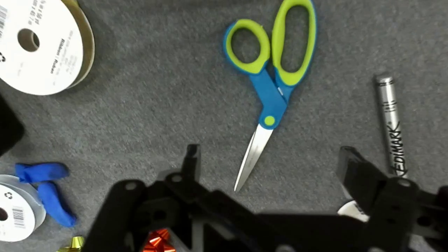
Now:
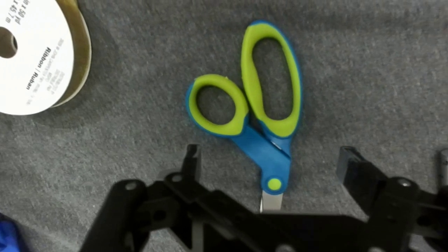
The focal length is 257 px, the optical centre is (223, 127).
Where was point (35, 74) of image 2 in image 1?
[56, 60]
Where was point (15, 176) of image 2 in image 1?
[49, 147]
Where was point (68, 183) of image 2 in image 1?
[90, 147]
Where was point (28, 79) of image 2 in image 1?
[51, 66]
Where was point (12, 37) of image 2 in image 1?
[32, 35]
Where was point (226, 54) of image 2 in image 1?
[195, 25]
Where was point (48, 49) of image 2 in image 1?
[62, 40]
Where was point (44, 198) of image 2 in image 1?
[74, 162]
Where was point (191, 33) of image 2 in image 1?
[167, 12]
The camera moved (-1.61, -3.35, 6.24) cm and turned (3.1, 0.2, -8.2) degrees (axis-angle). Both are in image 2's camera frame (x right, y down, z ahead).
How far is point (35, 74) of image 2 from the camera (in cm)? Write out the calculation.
In image 1: (56, 60)
Lens distortion: small
Without the rotation = (56, 60) rotated by (-3.1, -0.2, 8.2) degrees = (67, 52)
Disparity in x = 67 - 35 = 32 px
Pixels from centre = 67 - 223 = -156 px
Depth = (focal length * move right - pixels from centre * move ahead) / disparity = (257 * (-1.61) - (-156) * 6.24) / 32 = (-413.77 - (-973.44)) / 32 = 559.67 / 32 = 17.5 cm
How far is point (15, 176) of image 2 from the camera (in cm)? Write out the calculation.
In image 1: (49, 147)
Lens distortion: small
Without the rotation = (49, 147) rotated by (-3.1, -0.2, 8.2) degrees = (45, 136)
Disparity in y = 136 - 176 = -40 px
Pixels from centre = 136 - 127 = 9 px
Depth = (focal length * move down - pixels from centre * move ahead) / disparity = (257 * (-3.35) - 9 * 6.24) / (-40) = (-860.95 - 56.16) / (-40) = -917.11 / (-40) = 22.9 cm
